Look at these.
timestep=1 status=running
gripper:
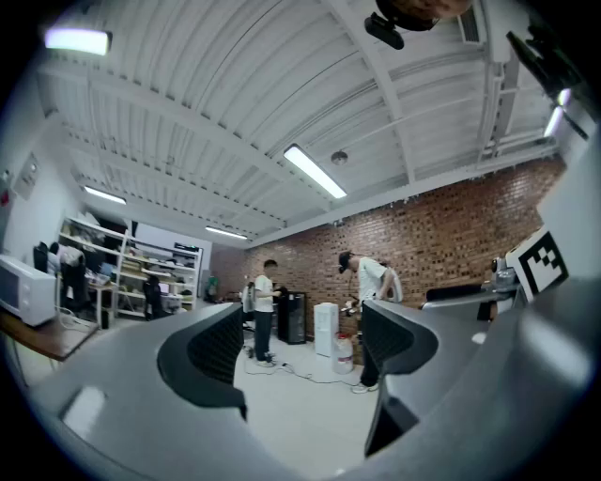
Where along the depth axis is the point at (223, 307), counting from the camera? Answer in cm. 6.3 cm
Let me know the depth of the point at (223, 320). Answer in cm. 5.4 cm
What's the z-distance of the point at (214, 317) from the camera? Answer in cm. 5.2 cm
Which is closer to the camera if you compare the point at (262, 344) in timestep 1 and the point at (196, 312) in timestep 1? the point at (196, 312) in timestep 1
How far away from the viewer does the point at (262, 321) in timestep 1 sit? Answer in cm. 159.7 cm
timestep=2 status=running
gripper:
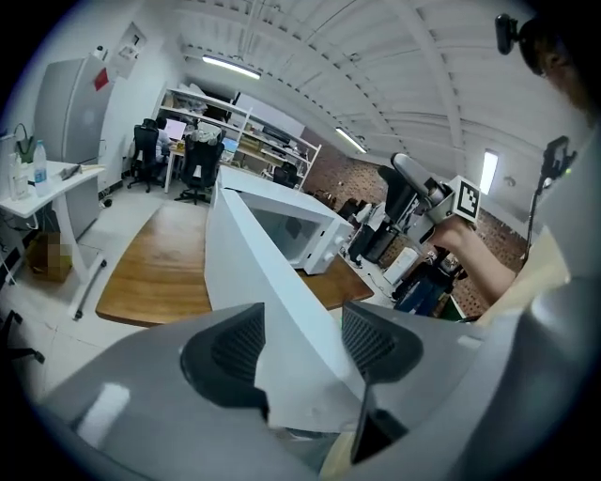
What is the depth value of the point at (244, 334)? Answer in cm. 6.4 cm
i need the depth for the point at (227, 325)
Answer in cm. 5.4 cm
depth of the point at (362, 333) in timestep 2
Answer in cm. 6.6 cm
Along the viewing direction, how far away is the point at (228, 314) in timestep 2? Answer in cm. 6.4 cm
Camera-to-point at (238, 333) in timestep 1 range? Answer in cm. 6.4 cm
